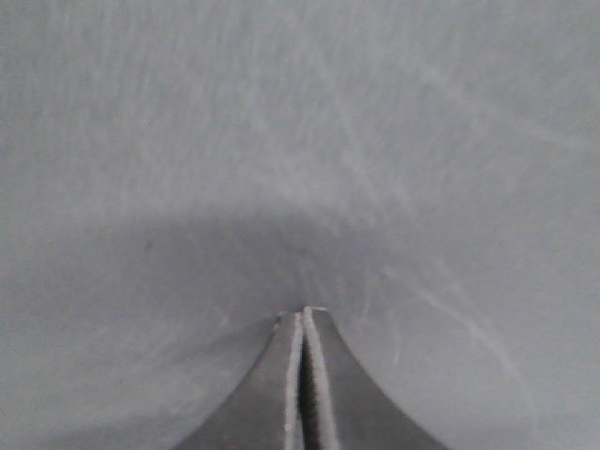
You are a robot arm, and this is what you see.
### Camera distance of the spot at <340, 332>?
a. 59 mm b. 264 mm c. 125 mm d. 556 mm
c

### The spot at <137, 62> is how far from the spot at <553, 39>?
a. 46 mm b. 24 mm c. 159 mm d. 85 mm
d

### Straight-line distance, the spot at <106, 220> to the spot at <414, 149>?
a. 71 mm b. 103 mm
a

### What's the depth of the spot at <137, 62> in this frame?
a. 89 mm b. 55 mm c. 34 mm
a

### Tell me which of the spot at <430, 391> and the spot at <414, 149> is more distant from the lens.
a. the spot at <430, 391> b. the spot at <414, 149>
a

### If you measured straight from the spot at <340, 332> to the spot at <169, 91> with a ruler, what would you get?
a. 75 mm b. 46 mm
a

